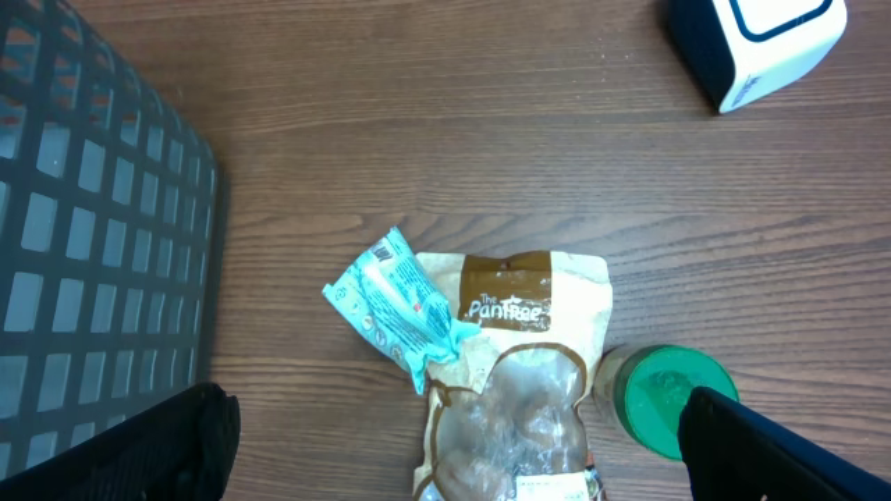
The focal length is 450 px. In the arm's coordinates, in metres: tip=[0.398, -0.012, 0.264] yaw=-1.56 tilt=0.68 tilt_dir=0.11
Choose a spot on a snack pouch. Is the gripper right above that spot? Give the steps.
Snack pouch: at (506, 440)
Spot straight below the gripper: (470, 369)
Error right in the image ≈ 0.024 m
Error up in the image ≈ -0.048 m
Image right, in the arm's axes = (cos(yaw), sin(yaw)) = (cos(-1.56), sin(-1.56)) = (0.011, -1.000)
Image up, in the arm's axes = (-sin(yaw), cos(yaw)) = (1.000, 0.011)
Move = error right * image right + error up * image up = 0.024 * (0.011, -1.000) + (-0.048) * (1.000, 0.011) = (-0.048, -0.025) m
New position = tip + move = (0.398, -0.012) + (-0.048, -0.025) = (0.350, -0.037) m
Length of the move = sqrt((-0.048)^2 + (-0.025)^2) = 0.054 m
Lined up (within 0.02 m)? 0.054 >= 0.02, so no
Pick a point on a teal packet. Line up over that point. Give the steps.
Teal packet: at (384, 297)
Spot straight below the gripper: (470, 369)
Error right in the image ≈ -0.063 m
Error up in the image ≈ 0.051 m
Image right, in the arm's axes = (cos(yaw), sin(yaw)) = (cos(-1.56), sin(-1.56)) = (0.011, -1.000)
Image up, in the arm's axes = (-sin(yaw), cos(yaw)) = (1.000, 0.011)
Move = error right * image right + error up * image up = -0.063 * (0.011, -1.000) + 0.051 * (1.000, 0.011) = (0.050, 0.064) m
New position = tip + move = (0.398, -0.012) + (0.050, 0.064) = (0.448, 0.052) m
Length of the move = sqrt(0.050^2 + 0.064^2) = 0.081 m
Lined up to begin with (within 0.02 m)? 0.081 >= 0.02, so no
